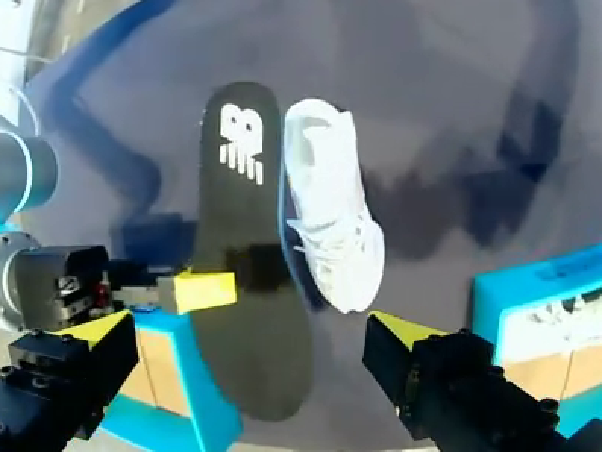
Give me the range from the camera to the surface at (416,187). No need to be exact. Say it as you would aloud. Seventeen inches
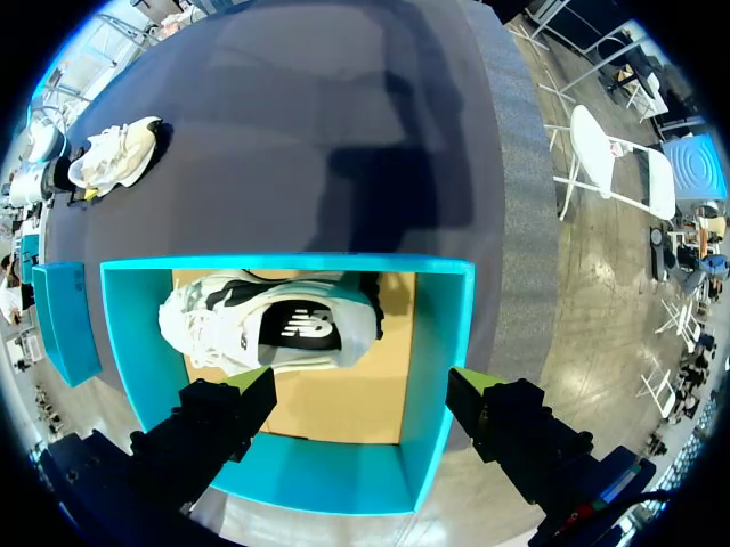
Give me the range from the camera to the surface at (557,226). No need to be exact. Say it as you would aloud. Eleven inches
